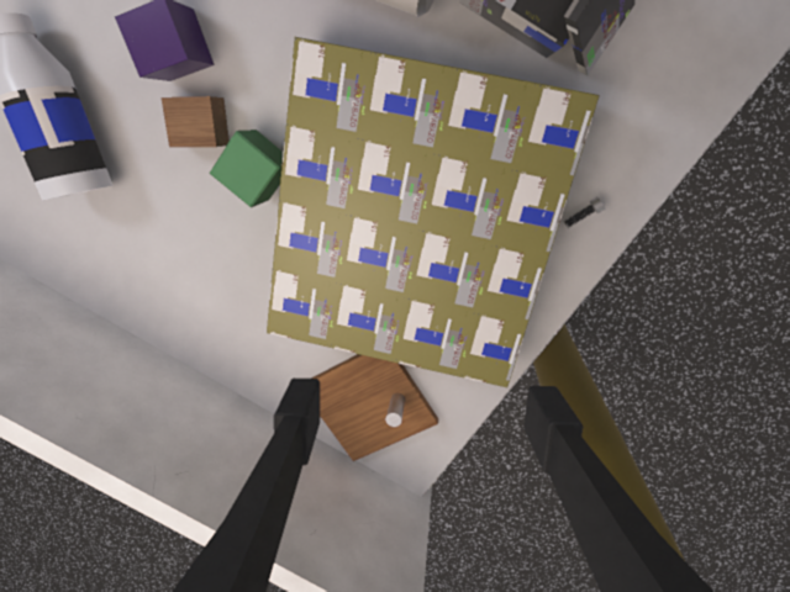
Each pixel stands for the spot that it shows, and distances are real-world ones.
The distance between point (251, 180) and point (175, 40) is 110 mm.
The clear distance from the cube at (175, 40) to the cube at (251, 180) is 58 mm.
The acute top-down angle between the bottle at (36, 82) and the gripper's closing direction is 76°.
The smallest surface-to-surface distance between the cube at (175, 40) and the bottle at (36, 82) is 71 mm.
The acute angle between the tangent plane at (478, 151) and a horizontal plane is 0°.
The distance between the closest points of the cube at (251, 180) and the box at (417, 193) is 6 mm.
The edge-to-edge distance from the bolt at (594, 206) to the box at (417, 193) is 14 mm.
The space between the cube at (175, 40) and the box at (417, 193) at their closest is 82 mm.
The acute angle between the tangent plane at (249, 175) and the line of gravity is 90°.
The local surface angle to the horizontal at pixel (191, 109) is 0°.
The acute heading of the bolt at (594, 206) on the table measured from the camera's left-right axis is 36°.
